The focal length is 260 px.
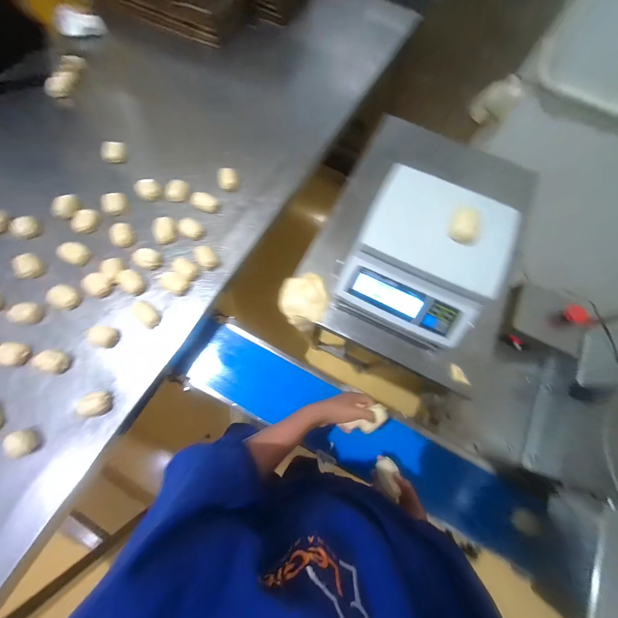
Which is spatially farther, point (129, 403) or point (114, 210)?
point (114, 210)

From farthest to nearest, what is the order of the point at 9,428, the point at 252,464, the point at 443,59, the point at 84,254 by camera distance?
the point at 443,59 → the point at 84,254 → the point at 9,428 → the point at 252,464

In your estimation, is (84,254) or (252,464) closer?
(252,464)

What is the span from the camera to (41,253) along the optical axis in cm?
62.1

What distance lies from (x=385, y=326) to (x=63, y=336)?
68.7 cm

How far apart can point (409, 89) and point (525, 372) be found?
1.28m

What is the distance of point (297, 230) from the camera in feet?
2.94

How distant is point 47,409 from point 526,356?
3.801 ft

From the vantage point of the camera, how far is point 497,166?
64.7 cm

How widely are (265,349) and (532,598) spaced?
76.2 centimetres

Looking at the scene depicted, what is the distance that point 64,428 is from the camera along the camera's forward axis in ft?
1.74

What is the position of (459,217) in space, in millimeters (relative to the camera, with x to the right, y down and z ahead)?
(252, -153, 435)

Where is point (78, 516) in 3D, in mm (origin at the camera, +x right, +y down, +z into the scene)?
(-878, 792, 990)

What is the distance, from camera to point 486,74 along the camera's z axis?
1.01 metres

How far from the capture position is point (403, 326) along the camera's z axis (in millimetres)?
490

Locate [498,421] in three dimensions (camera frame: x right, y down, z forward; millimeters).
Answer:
(494, 293, 677)

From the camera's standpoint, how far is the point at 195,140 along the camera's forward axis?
751 mm

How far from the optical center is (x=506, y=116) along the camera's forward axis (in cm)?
88.4

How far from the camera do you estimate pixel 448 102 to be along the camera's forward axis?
113.7cm

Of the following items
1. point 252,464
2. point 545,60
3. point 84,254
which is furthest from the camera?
point 545,60

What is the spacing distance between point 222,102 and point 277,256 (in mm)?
469

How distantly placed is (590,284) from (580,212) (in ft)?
1.22

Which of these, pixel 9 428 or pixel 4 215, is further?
pixel 4 215
